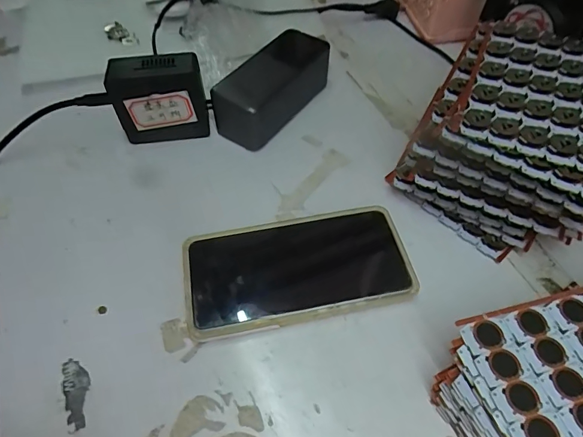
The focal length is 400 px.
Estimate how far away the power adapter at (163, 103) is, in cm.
36.9
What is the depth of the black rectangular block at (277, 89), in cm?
39.6
